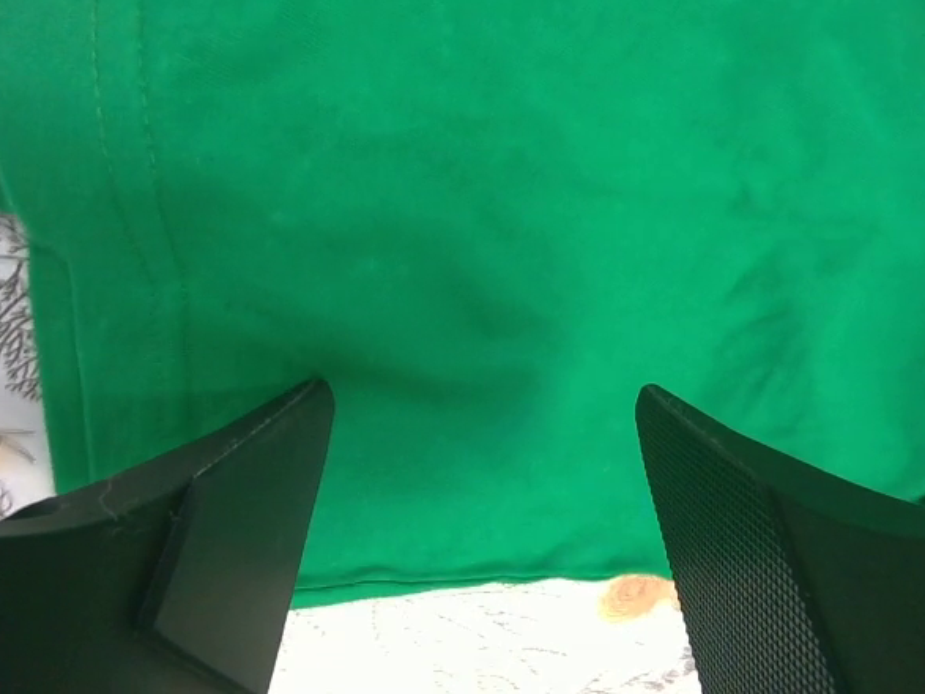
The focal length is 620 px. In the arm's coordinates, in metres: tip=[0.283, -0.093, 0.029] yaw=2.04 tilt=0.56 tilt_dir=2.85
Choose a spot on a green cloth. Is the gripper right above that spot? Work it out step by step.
Green cloth: at (494, 185)
Where the gripper would land: (455, 364)
Offset right in the picture ≈ 0.009 m
Offset up in the picture ≈ 0.047 m
Picture right, in the arm's axes = (cos(yaw), sin(yaw)) = (cos(2.04), sin(2.04)) = (-0.452, 0.892)
Picture up, in the arm's axes = (-sin(yaw), cos(yaw)) = (-0.892, -0.452)
Move = offset right × picture right + offset up × picture up = 0.009 × (-0.452, 0.892) + 0.047 × (-0.892, -0.452) = (-0.046, -0.013) m
New position = tip + move = (0.283, -0.093) + (-0.046, -0.013) = (0.237, -0.106) m
Length of the move = √((-0.046)² + (-0.013)²) = 0.048 m
Lined up (within 0.02 m)? 0.048 ≥ 0.02, so no
